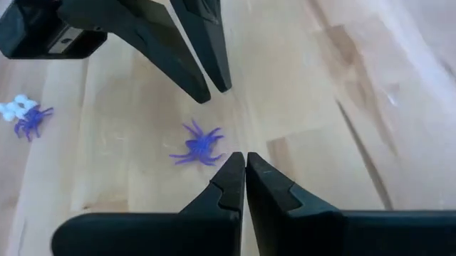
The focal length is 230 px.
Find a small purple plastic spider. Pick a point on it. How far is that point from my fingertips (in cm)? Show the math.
Where the fingertips would meet: pixel (248, 167), depth ≈ 10.9 cm
Small purple plastic spider: pixel (200, 146), depth ≈ 14.0 cm
Forward = object depth − fingertip depth = 14.0 − 10.9 = 3.1 cm
Right of the fingertips ≈ -2.6 cm
Down from the fingertips ≈ -0.7 cm
Distance = √(forward² + right² + down²) = √(3.1² + (-2.6)² + (-0.7)²) = 4.1 cm
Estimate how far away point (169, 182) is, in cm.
13.6
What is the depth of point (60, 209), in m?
0.148
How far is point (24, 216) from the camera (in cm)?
15.4
